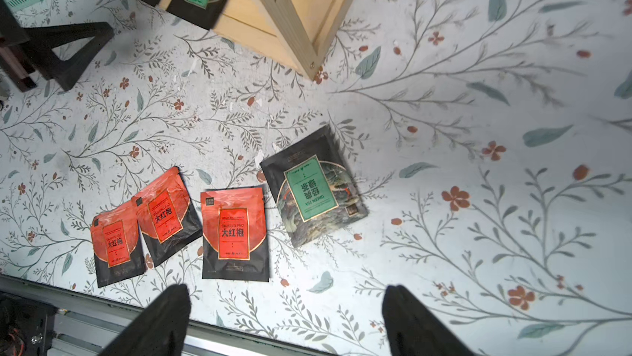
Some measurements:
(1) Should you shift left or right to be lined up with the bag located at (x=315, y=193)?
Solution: Should be right.
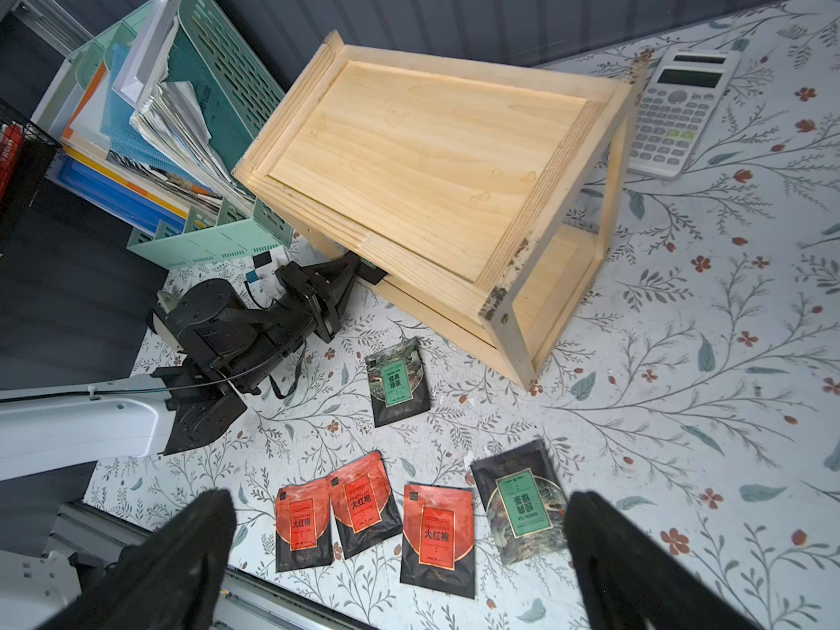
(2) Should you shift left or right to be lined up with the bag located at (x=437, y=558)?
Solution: Should be right.
